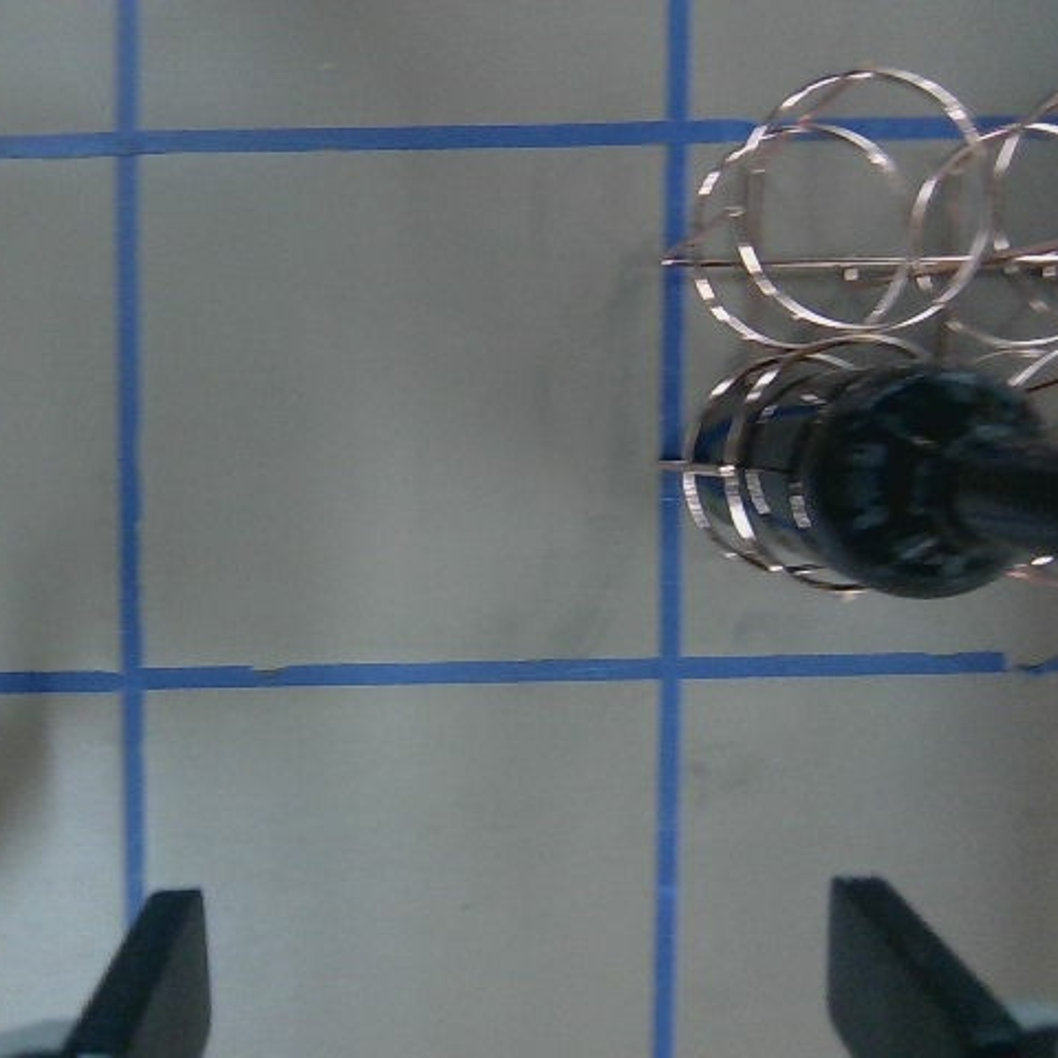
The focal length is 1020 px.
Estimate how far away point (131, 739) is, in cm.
46.6
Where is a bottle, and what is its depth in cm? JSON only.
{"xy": [918, 479], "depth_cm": 27.6}
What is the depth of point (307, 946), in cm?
47.2
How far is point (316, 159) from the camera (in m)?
0.450
